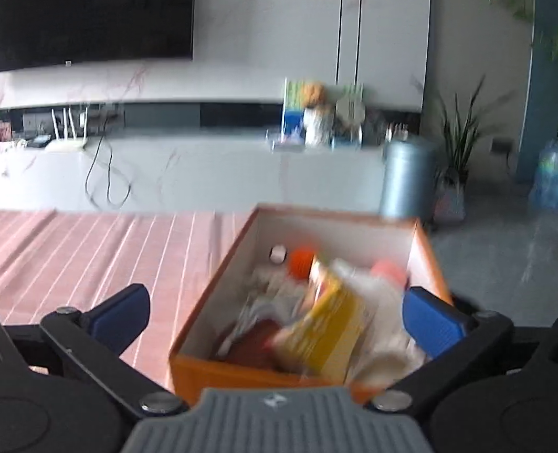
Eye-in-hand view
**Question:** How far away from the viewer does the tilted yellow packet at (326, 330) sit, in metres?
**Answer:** 0.31 m.

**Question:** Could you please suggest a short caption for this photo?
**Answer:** Gripper facing a box of assorted items

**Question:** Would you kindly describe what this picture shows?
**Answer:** A gripper with blue pads on its fingers faces an open orange-edged box filled with mixed items, including a yellow packet, with a striped surface, a white counter and a potted plant beyond.

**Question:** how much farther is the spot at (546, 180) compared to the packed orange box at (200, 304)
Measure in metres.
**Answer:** 1.59 m.

